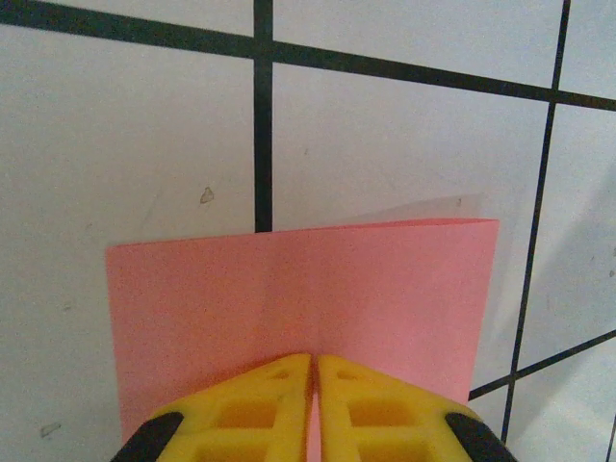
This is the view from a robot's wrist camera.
Q: Which direction, left or right, aligns the end effector with the pink paper at (383, 295)?
A: Right
Q: How far is the pink paper at (383, 295) beyond where the jaws currently end, along the gripper axis?
A: About 1.2 centimetres
